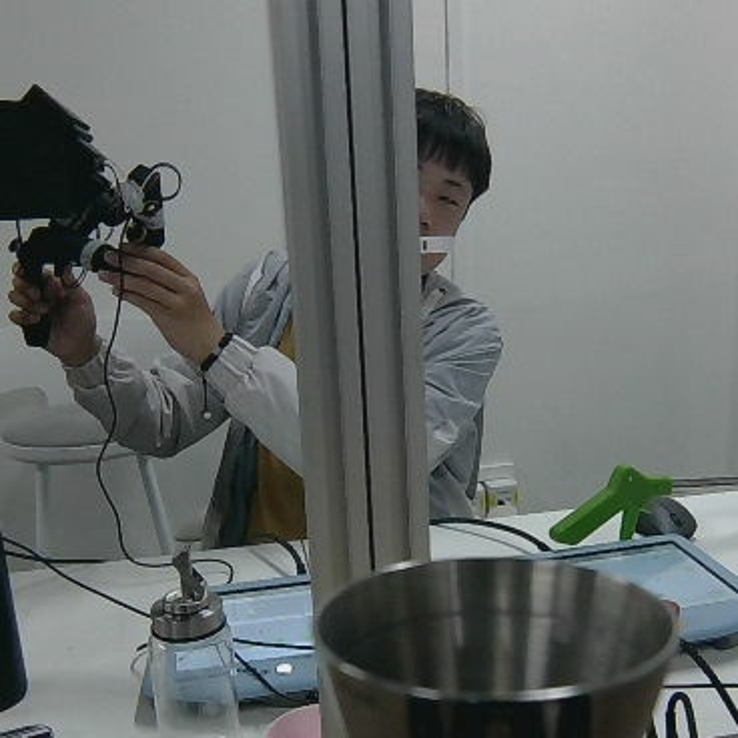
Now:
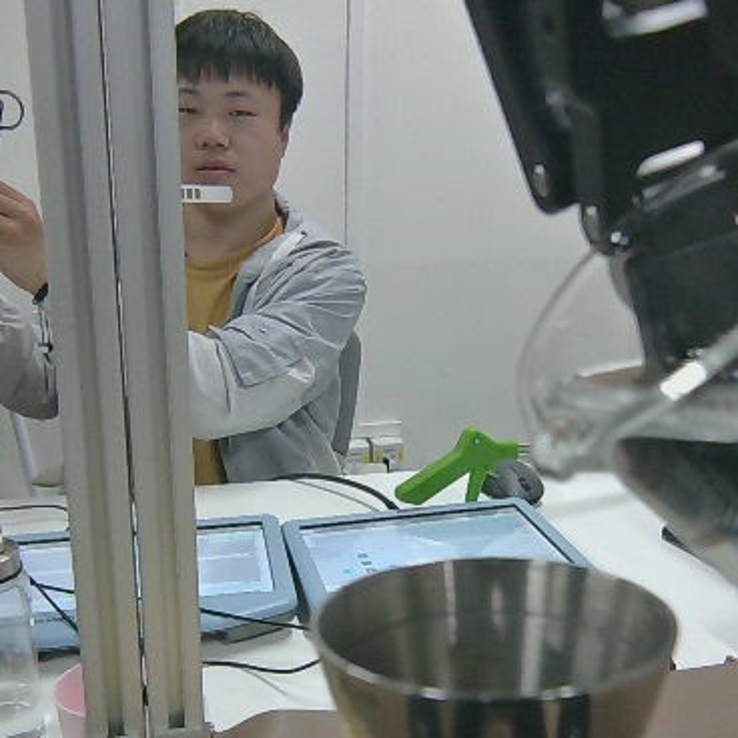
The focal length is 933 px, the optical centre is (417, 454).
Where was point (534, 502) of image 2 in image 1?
[689, 537]
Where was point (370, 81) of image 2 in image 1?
hidden
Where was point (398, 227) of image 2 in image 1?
[504, 270]
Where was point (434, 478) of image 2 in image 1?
[588, 517]
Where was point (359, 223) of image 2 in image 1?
[466, 269]
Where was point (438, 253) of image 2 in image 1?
[545, 293]
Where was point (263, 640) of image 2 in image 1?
hidden
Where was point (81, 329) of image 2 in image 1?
[325, 383]
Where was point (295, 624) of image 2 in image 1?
hidden
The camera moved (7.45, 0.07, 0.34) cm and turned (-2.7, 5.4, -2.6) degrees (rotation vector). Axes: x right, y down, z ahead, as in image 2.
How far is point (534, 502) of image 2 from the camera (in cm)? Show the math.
Same point in image 1: (689, 537)
Lens distortion: small
With the camera's turn undone = (689, 537) rotated by (2.7, -5.4, 2.6) degrees = (592, 501)
Shift in x = 592 − 534 = 58 px
Pixels from centre = 592 − 417 = 175 px
Depth = (focal length × move right − pixels from centre × move ahead) ÷ shift = (933 × 7.45 − 175 × 0.34) ÷ 58 = (6950.85 − 59.5) ÷ 58 = 6891.35 ÷ 58 = 118.8 cm
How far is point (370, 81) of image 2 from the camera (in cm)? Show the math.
Same point in image 1: hidden, so can't triangulate
Depth ≈ 232.8 cm
